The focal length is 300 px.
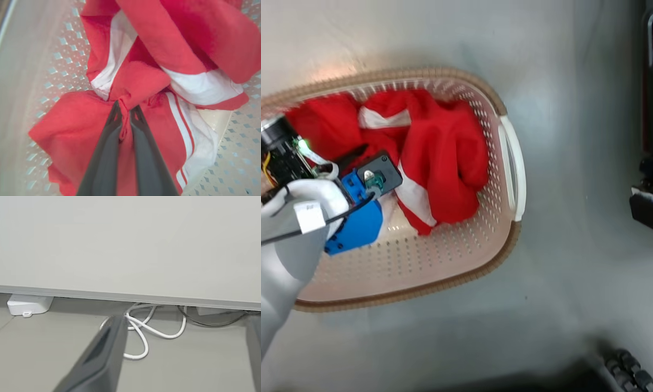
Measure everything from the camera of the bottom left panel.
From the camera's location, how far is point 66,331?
72.4 centimetres

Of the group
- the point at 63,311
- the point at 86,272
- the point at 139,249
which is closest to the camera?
the point at 139,249

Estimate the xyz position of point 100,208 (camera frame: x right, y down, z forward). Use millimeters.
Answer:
(-54, -158, 589)

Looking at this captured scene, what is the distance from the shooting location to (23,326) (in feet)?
2.501

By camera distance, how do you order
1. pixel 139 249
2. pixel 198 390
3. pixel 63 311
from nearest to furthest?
pixel 198 390 < pixel 139 249 < pixel 63 311

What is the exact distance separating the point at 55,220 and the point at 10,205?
9.0cm

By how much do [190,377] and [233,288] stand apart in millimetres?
197

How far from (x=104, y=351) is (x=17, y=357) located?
63.9 cm

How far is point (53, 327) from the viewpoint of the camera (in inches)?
29.39

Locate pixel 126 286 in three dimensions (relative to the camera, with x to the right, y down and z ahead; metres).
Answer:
(-0.008, -0.015, 0.672)

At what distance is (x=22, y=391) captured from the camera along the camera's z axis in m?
0.591

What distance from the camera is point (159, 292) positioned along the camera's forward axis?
0.653 meters

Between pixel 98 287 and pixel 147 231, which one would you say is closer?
pixel 147 231

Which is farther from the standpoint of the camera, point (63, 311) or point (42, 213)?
point (63, 311)

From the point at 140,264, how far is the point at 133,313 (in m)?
0.163

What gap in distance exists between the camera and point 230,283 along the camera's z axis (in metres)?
0.587

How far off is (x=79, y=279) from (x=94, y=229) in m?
0.131

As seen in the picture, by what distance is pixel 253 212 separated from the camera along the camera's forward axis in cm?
49.9

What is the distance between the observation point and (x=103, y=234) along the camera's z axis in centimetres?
61.7

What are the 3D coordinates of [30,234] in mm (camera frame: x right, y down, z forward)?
(-201, -121, 672)

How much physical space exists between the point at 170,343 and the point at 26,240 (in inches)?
14.53

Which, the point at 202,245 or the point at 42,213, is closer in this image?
the point at 202,245

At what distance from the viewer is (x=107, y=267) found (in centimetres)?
65.6
